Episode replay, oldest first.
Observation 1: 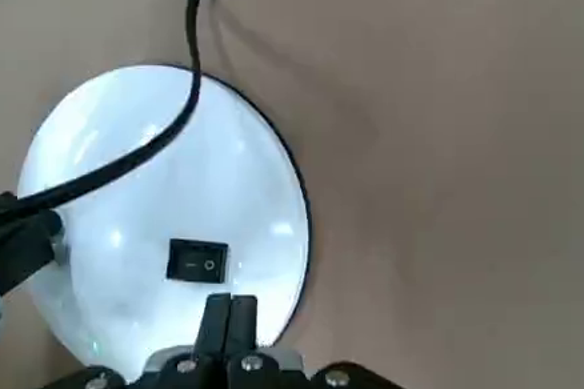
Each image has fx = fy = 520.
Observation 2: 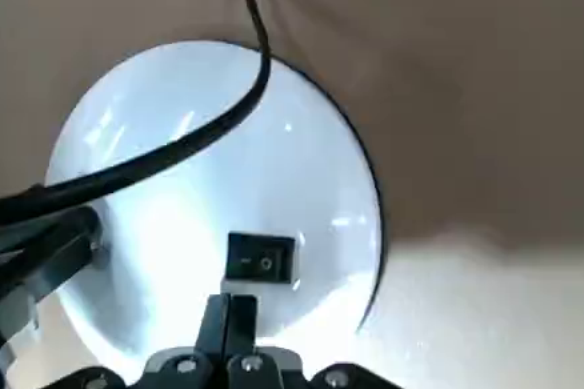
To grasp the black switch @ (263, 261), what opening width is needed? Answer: 1.6 cm
